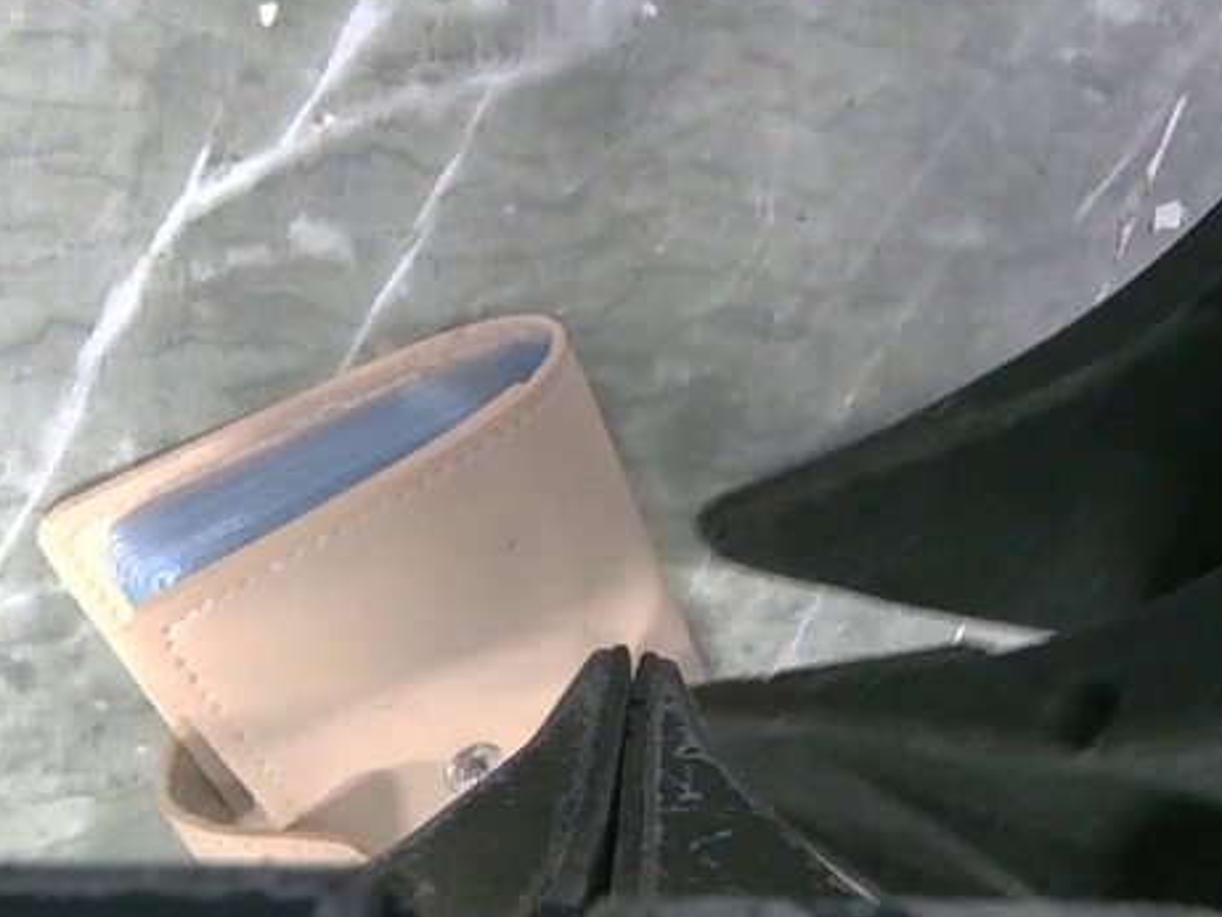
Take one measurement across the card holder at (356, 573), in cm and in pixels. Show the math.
Physical size ≈ 8.1 cm
Edges: (158, 705), (625, 490)
Size in the image = √((625 − 158)² + (705 − 490)²) = 514 px
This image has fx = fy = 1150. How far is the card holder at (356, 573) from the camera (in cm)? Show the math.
Distance = focal length × physical size ÷ size in the image = 1150 × 8.1 ÷ 514 = 18.1 cm
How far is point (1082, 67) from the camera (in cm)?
19.7
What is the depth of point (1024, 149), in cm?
20.0
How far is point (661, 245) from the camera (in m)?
0.18
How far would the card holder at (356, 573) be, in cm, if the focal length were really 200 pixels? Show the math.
Distance = focal length × physical size ÷ size in the image = 200 × 8.1 ÷ 514 = 3.2 cm
